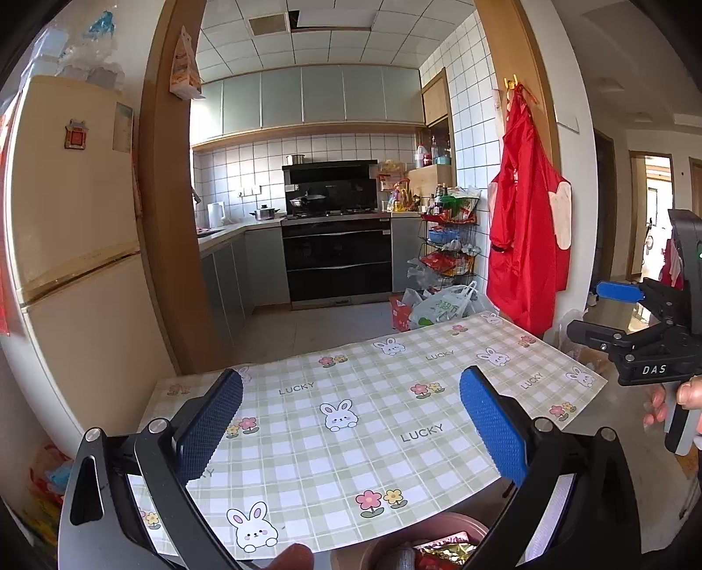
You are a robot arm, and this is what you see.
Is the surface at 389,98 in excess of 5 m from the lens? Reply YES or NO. NO
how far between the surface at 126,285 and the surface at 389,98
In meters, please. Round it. 2.6
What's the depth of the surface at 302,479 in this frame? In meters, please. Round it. 0.4
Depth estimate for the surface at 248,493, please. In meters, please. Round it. 0.4
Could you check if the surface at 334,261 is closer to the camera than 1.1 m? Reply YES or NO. NO
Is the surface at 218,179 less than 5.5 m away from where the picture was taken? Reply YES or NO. YES
